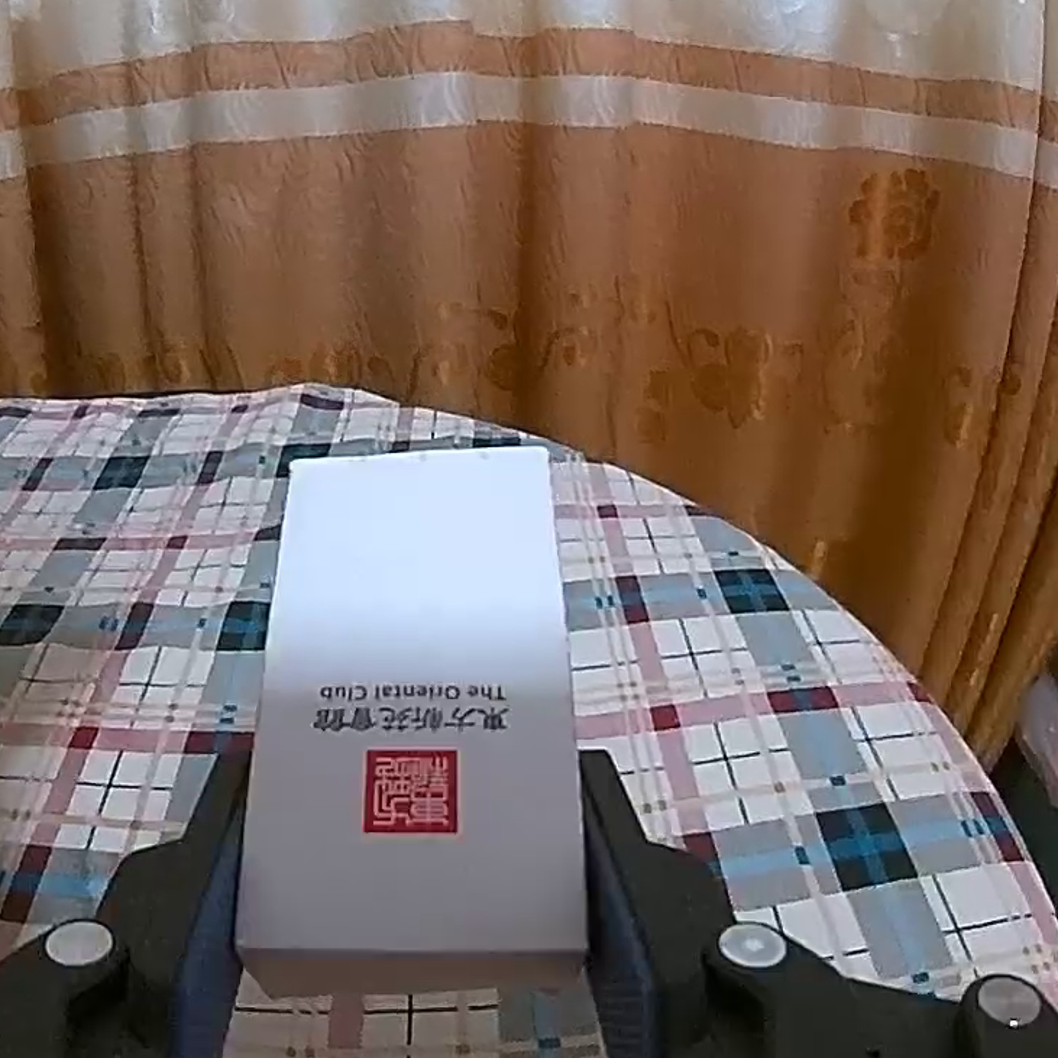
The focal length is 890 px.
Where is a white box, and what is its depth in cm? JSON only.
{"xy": [416, 790], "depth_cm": 10.1}
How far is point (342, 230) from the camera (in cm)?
54.5
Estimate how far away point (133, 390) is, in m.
0.624
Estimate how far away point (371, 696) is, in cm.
10.9
